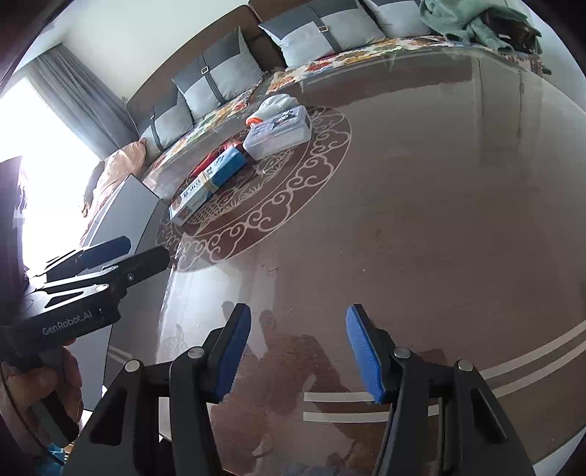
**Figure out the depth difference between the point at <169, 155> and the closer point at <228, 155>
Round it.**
Around 79 centimetres

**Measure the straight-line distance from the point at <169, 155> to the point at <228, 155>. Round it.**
Around 111 centimetres

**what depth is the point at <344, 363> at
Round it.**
Around 12 centimetres

